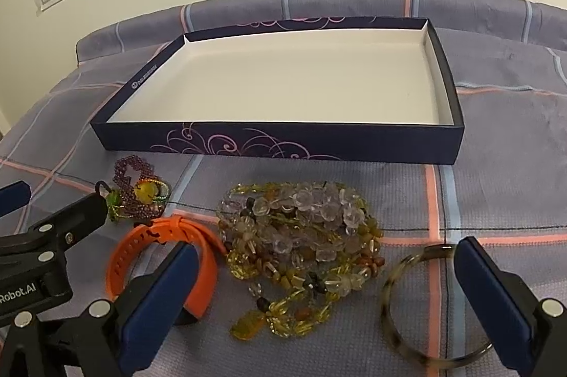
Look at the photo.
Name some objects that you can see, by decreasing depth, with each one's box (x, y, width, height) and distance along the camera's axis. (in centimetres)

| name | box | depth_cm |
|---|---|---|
| dark blue box | [91, 17, 373, 147] | 25.8 |
| beaded bracelet | [96, 154, 74, 68] | 18.5 |
| orange wristband | [105, 215, 121, 104] | 15.7 |
| beaded bracelet | [217, 182, 167, 158] | 14.7 |
| tortoiseshell bangle | [380, 245, 112, 125] | 11.8 |

